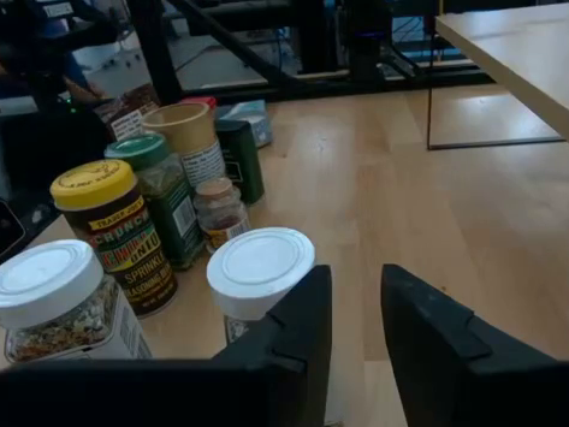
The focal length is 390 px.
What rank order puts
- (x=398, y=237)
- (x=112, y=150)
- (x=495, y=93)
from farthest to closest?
(x=495, y=93)
(x=398, y=237)
(x=112, y=150)

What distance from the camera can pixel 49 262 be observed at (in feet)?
0.62

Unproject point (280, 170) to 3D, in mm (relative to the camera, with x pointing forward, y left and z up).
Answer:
(489, 3, 54)

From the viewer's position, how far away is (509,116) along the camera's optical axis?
1.718 feet

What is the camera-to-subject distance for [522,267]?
285 millimetres

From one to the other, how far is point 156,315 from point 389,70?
58.7cm

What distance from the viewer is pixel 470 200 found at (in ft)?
1.21

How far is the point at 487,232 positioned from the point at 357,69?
44.4cm

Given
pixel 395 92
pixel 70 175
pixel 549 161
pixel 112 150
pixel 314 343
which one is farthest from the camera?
pixel 395 92

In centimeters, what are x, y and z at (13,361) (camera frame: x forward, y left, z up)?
(19.0, 12.3, -6.8)

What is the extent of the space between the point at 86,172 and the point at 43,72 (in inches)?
25.38

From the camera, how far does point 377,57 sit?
2.170 ft

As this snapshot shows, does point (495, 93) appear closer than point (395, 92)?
Yes

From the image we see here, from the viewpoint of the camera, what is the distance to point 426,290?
85 millimetres

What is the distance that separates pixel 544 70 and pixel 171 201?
0.28 m

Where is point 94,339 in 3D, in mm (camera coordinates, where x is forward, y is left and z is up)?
(189, 88, -59)

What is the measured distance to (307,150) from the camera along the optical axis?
527 millimetres

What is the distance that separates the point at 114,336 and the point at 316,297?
5.89 inches

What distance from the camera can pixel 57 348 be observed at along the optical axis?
18.6 centimetres

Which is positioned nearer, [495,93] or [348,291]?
[348,291]

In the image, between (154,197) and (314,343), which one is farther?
(154,197)

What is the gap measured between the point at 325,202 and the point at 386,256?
0.11 m

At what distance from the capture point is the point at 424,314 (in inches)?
2.84
